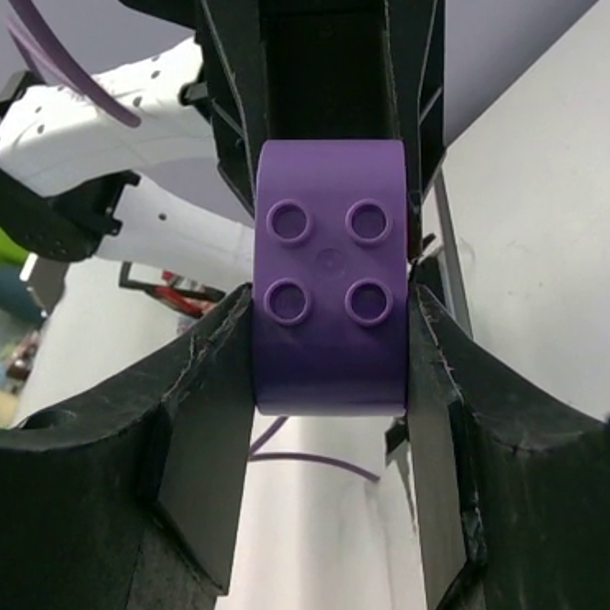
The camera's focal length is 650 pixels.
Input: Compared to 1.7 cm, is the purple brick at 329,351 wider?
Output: yep
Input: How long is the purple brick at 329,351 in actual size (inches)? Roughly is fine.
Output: 2 in
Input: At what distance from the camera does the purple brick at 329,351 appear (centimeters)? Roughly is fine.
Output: 13 cm
